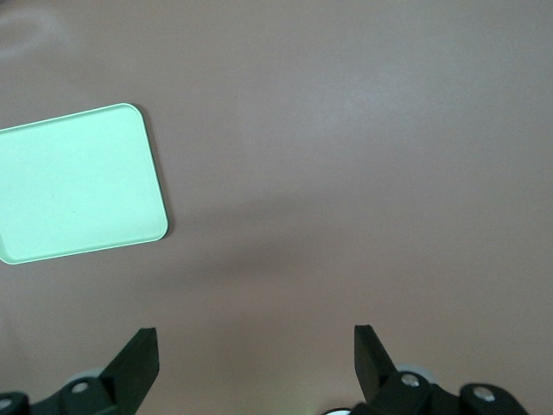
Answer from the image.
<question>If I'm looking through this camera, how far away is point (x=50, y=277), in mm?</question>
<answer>703 millimetres</answer>
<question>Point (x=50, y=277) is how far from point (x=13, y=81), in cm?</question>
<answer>39.6 centimetres</answer>
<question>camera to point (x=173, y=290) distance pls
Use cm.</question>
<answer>68.2 centimetres</answer>
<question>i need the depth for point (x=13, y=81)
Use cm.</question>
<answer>63.2 centimetres</answer>
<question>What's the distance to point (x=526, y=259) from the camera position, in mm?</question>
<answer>609 millimetres</answer>
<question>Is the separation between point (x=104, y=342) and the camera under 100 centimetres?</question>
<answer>yep</answer>
